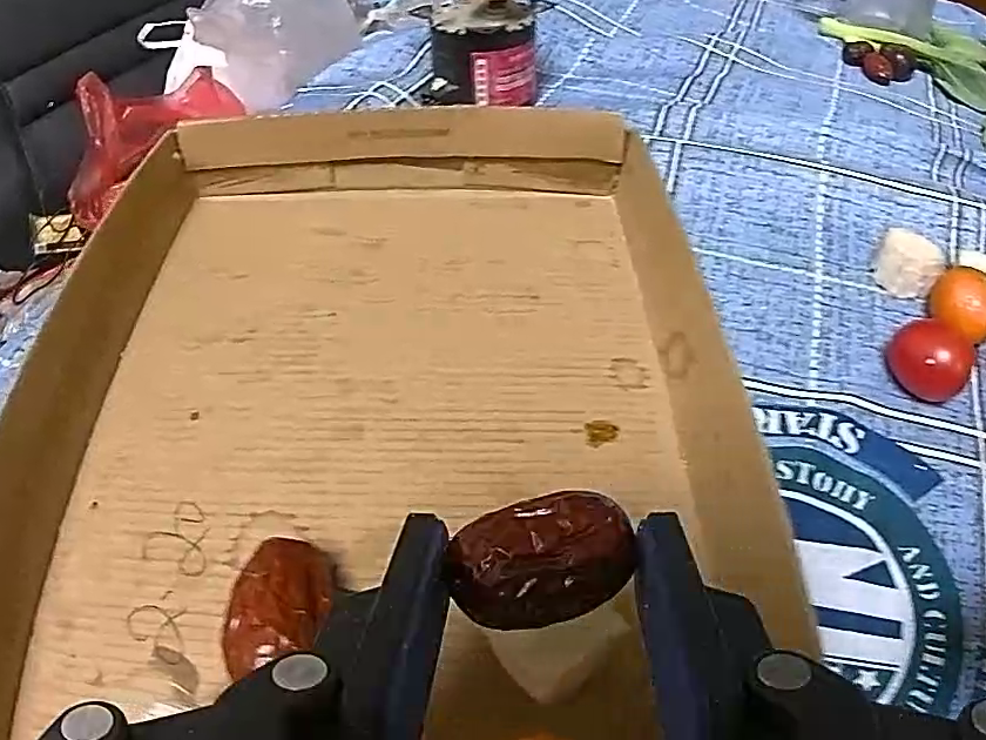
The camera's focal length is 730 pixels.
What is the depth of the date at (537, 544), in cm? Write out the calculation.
Physical size ≈ 2.1 cm
Edge pixels: (526, 500), (558, 623)
Size in the image = √((558 − 526)² + (623 − 500)²) = 127 px
Distance from the camera = focal length × physical size / size in the image = 730 × 2.1 / 127 = 12.1 cm
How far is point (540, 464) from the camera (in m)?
0.213
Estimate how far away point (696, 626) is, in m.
0.088
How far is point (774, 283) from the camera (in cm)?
28.5
